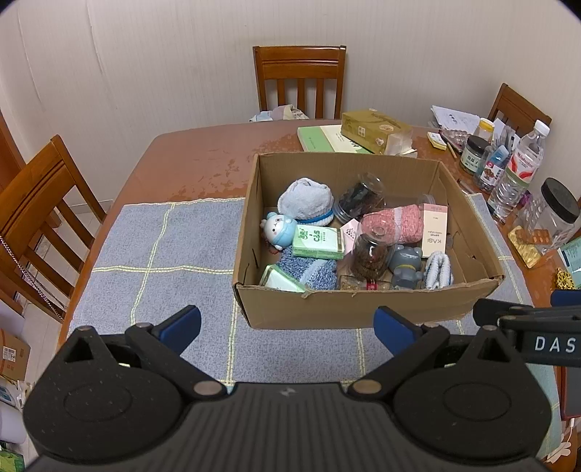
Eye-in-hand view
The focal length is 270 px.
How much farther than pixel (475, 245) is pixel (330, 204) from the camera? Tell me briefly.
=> About 0.109m further away.
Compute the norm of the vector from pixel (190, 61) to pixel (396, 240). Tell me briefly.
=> Somewhere around 1.148m.
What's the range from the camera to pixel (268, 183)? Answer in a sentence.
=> Its depth is about 0.402m.
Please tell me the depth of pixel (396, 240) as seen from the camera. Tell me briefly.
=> Depth: 0.324m.
